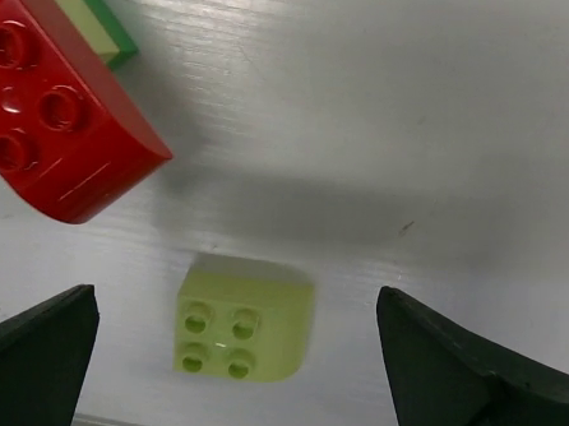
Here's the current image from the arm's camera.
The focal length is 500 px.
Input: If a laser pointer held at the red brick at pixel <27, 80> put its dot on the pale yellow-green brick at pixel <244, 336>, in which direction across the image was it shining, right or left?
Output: right
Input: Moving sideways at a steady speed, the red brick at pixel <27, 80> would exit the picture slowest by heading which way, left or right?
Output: right
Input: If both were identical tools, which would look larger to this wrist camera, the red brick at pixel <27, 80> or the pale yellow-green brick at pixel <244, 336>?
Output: the red brick
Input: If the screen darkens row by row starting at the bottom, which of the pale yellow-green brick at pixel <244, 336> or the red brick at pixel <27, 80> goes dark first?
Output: the pale yellow-green brick
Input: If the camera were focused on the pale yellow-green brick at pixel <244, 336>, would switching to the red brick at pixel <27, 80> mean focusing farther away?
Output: no
